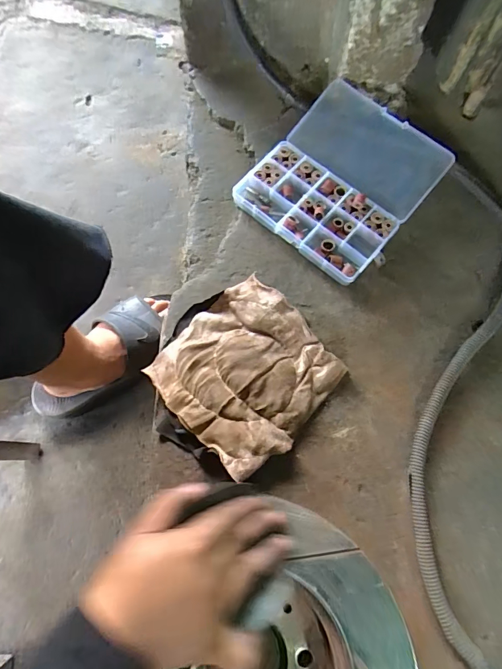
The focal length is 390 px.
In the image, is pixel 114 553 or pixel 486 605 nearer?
pixel 114 553

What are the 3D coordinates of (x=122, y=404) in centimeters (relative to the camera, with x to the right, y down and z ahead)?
(-20.0, 10.9, 60.7)

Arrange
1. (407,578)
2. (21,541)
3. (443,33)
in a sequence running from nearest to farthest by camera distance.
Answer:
1. (407,578)
2. (443,33)
3. (21,541)

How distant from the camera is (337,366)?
1.282 ft

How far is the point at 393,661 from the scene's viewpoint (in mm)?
296

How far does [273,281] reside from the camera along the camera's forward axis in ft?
1.42

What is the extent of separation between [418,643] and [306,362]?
10.32 inches

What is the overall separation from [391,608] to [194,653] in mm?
159

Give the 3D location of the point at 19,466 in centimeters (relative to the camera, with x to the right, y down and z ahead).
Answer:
(-35.0, 20.0, 59.0)

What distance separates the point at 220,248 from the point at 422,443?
0.970 feet

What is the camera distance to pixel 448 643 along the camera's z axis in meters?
0.34

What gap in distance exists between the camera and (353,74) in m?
0.47

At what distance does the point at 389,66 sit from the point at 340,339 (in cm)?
33.0

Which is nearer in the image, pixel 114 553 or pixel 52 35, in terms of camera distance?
pixel 114 553

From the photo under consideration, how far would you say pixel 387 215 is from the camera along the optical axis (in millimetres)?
438

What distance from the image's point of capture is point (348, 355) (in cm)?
40.9

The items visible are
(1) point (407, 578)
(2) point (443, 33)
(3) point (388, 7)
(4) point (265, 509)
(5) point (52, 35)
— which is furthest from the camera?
(5) point (52, 35)

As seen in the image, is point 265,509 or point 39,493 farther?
point 39,493

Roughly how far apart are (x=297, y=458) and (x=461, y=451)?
0.16m

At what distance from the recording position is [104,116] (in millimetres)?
785

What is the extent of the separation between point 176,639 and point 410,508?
23.4cm

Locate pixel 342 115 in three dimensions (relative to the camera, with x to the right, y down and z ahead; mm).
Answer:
(109, -261, 464)

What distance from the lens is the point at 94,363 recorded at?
52.2 centimetres
